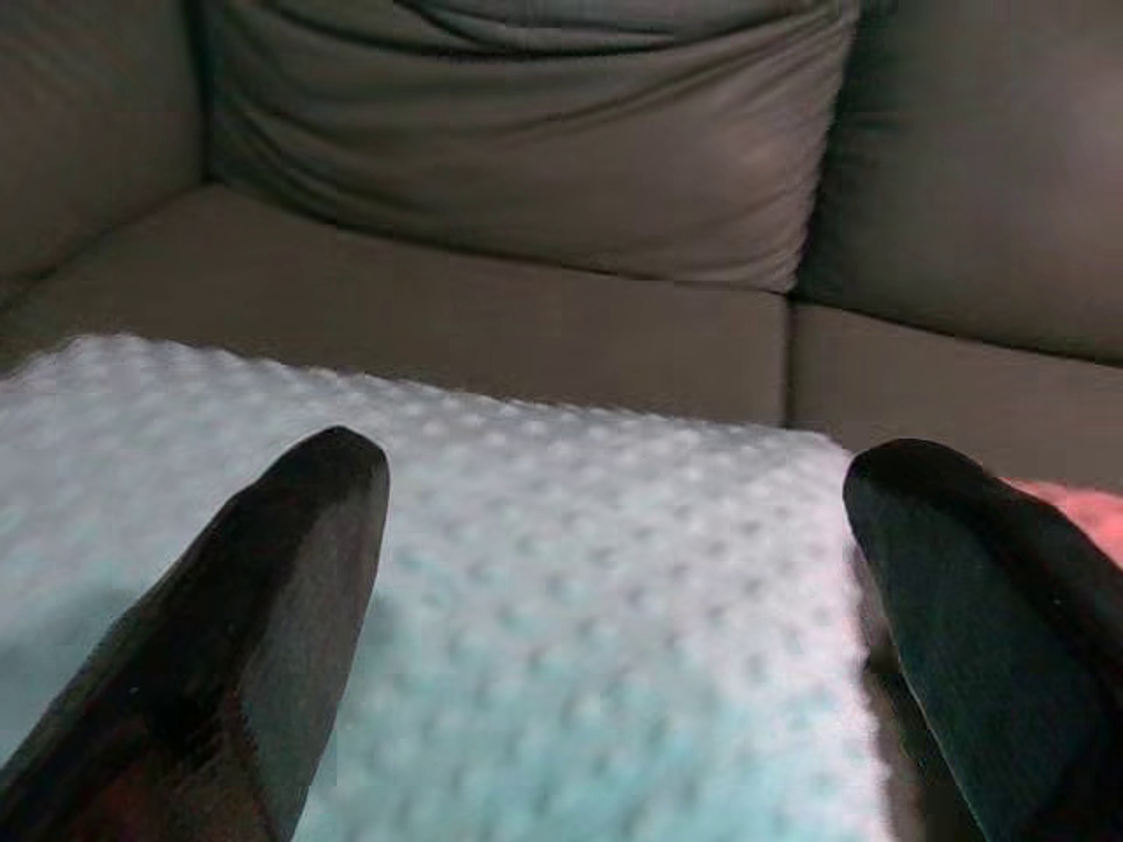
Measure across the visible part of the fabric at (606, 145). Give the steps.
Real size ≈ 49.3 cm
Opposite edges: (211, 145), (823, 145)
Size in pixels = 823 − 211 = 612 px
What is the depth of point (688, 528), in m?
0.267
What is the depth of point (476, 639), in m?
0.230
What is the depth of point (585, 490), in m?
0.277
